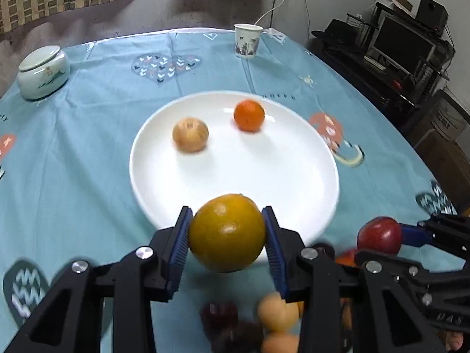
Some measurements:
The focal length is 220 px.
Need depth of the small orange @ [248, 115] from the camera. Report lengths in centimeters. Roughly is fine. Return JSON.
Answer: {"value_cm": 30}
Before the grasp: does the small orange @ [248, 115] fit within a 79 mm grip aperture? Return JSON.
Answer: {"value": true}
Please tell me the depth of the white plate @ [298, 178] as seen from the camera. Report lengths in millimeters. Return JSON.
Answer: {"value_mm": 279}
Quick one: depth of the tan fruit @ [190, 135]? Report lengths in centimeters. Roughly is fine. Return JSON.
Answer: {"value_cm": 27}
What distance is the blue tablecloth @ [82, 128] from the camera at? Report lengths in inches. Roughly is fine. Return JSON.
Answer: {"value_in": 12}
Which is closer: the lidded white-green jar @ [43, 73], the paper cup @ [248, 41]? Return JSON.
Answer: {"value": "lidded white-green jar"}
